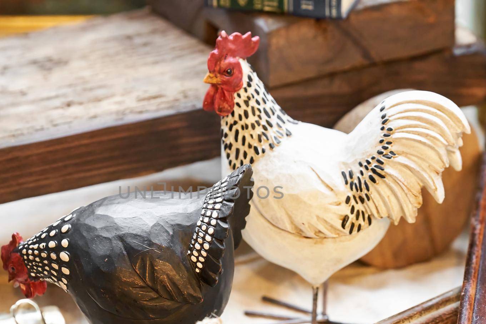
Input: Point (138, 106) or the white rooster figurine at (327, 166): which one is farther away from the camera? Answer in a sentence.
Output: Between point (138, 106) and the white rooster figurine at (327, 166), the one lying at greater depth is point (138, 106).
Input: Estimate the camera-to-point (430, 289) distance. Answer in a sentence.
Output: Relative to the camera, point (430, 289) sits at a depth of 89.3cm.
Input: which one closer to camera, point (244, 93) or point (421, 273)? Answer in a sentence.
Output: Between point (244, 93) and point (421, 273), the one that comes first in depth is point (244, 93).
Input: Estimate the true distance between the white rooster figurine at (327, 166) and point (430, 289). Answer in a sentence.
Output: A straight line from the white rooster figurine at (327, 166) to point (430, 289) would be 24.2cm long.
